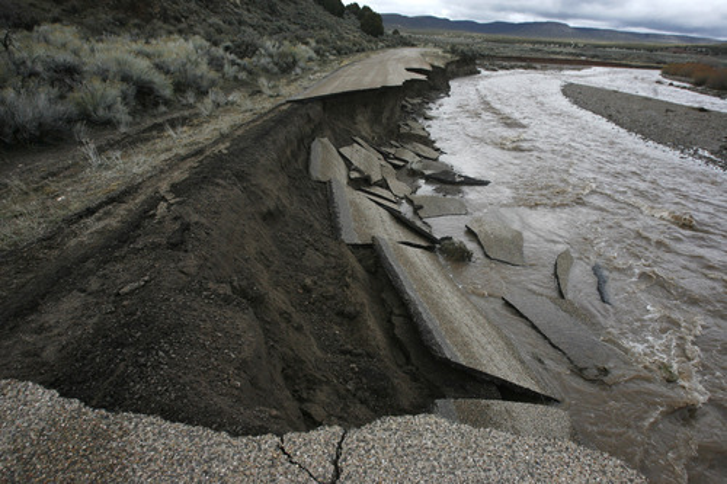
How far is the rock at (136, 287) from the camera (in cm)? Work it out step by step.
Edge pixels: (117, 294), (151, 278)
True span ≈ 30.5 cm
Span in the image = sqrt((151 - 117)^2 + (294 - 278)^2) = 38 px
Focal length ≈ 370 px
Depth = focal length * true span / span in the image = 370 * 30.5 / 38 = 297.0 cm
